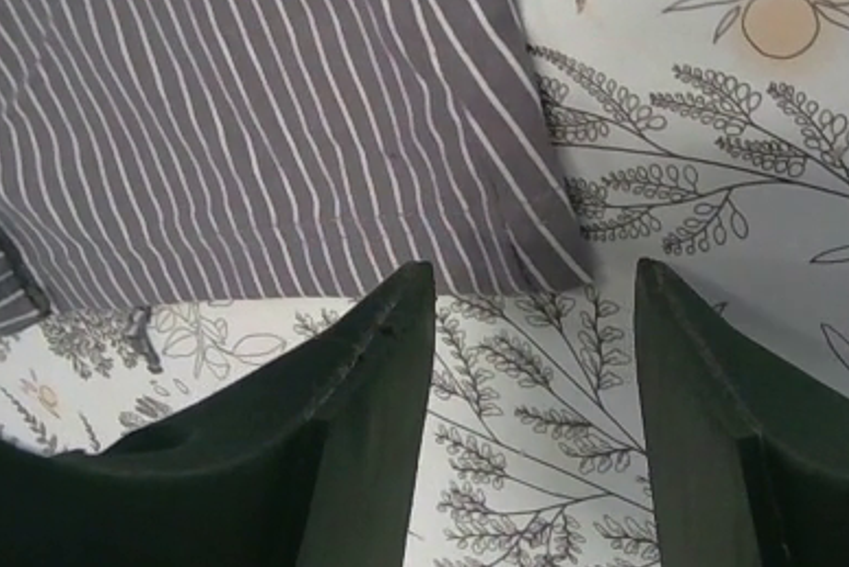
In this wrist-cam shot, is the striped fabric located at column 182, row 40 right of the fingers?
No.

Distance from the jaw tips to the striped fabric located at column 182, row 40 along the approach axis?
6.5 cm.

